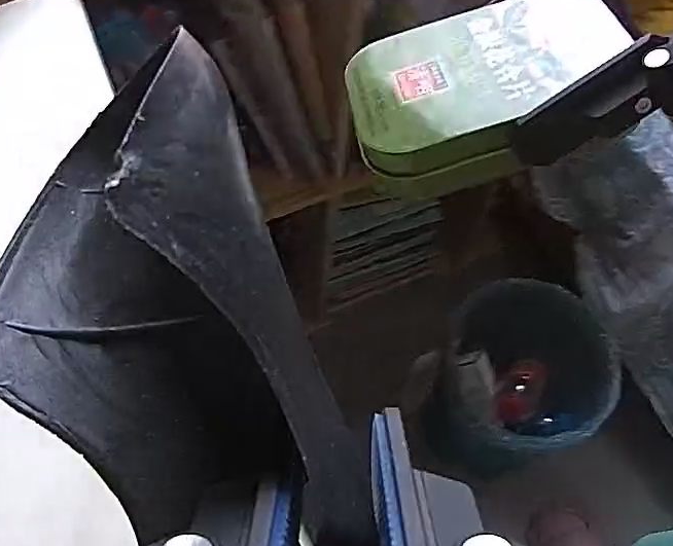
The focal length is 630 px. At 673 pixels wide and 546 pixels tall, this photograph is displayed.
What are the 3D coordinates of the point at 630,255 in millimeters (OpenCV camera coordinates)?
(412, -27, 827)

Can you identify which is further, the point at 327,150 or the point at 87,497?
the point at 327,150

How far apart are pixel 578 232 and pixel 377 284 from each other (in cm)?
34.4

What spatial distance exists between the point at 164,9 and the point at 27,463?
431 mm

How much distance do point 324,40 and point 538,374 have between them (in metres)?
0.570

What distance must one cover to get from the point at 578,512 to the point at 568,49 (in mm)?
953

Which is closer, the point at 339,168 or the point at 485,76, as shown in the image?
the point at 485,76

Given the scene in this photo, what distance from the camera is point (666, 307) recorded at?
0.790 metres

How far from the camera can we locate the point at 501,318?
891 millimetres

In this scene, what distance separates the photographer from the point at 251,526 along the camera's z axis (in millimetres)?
87

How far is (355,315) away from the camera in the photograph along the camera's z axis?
3.633 feet

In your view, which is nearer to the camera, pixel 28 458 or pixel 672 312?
pixel 28 458

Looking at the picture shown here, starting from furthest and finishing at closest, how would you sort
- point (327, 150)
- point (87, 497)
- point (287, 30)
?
point (327, 150) → point (287, 30) → point (87, 497)

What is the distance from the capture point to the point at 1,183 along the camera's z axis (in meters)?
0.261

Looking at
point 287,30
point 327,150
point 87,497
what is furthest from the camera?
point 327,150

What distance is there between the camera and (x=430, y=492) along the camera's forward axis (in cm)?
9.5

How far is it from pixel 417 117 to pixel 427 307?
0.929m

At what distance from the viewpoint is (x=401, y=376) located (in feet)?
3.450

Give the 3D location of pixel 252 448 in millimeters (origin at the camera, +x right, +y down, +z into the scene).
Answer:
(-14, 29, 103)

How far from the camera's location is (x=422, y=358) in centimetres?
104.2

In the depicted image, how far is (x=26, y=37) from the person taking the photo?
1.034ft

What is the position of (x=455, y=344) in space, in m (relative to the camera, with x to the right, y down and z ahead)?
(0.156, 0.094, 0.821)

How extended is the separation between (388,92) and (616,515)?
983mm
